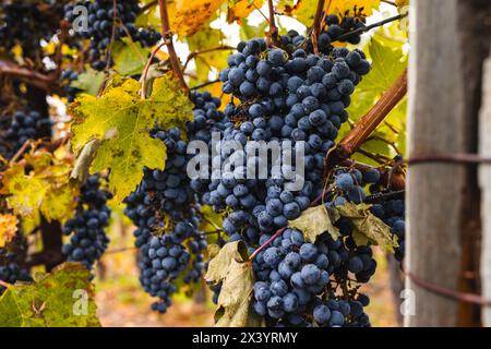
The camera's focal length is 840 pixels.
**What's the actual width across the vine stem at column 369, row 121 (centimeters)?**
about 1.4 cm

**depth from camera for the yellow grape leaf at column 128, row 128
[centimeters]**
about 80.7 cm

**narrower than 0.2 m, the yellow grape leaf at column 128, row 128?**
yes

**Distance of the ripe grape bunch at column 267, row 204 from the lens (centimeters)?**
about 68.9 cm

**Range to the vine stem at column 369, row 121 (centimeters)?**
about 70.8 cm

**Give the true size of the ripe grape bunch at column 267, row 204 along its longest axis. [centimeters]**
about 24.2 cm

